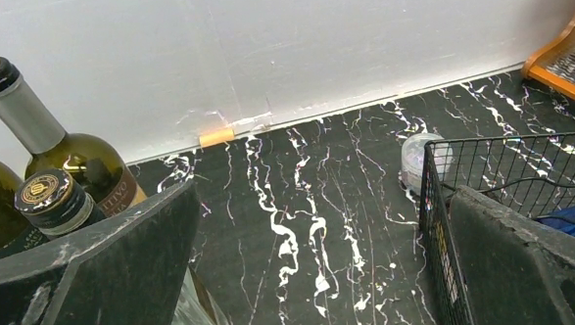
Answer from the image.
<question>Nearer to camera: the point at (405, 110), or the point at (406, 168)? Reply in plain English.</question>
<answer>The point at (406, 168) is closer to the camera.</answer>
<question>Let me know the depth of the point at (367, 159). Reply in plain English.</question>
<answer>About 56.5 centimetres from the camera.</answer>
<question>Based on this photo, what's the distance between the point at (440, 147) and the point at (405, 110)? Reply in plain English.</question>
<answer>Straight line: 14.0 centimetres.</answer>
<question>Guess how far the point at (10, 202) is from the lens. Reply in plain English.</question>
<answer>37.4 centimetres or so.</answer>
<question>Report the point-to-point distance between the point at (406, 168) and the point at (253, 261). Reply in plain English.</question>
<answer>Just about 21.0 centimetres.</answer>
<question>I'm trying to tell which is farther from the camera, the point at (440, 147) or the point at (43, 142). Reply in plain English.</question>
<answer>That would be the point at (440, 147).</answer>
<question>What is the direct line distance between the point at (10, 202) and the point at (367, 159)? Reply in plain English.</question>
<answer>Approximately 39.0 centimetres.</answer>
<question>What's the depth of the point at (253, 261) in this frame? Reply in plain English.</question>
<answer>Roughly 49.5 centimetres.</answer>
